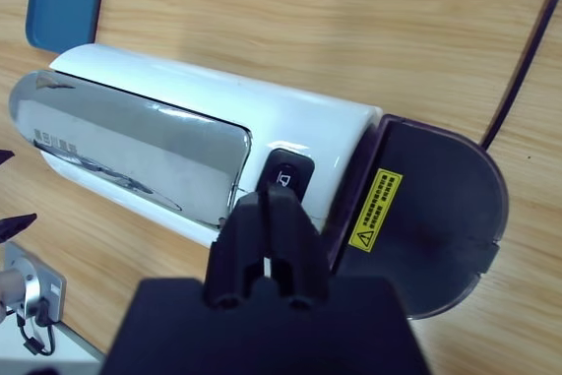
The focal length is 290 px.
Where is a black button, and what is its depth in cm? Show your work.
Pixel: (286, 168)
Edge pixels: (264, 167), (308, 181)
Size in the image = √((308 − 264)² + (181 − 167)²) = 46 px
Real size ≈ 1.9 cm
Depth = focal length × real size ÷ size in the image = 290 × 1.9 ÷ 46 = 12.0 cm
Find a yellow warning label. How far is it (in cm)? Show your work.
Pixel: (387, 181)
Edge pixels: (358, 248), (391, 171)
Size in the image = √((391 − 358)² + (248 − 171)²) = 84 px
Real size ≈ 4.5 cm
Depth = focal length × real size ÷ size in the image = 290 × 4.5 ÷ 84 = 15.5 cm
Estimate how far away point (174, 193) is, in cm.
14.2
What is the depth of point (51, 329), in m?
0.57
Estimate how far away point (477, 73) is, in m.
0.26
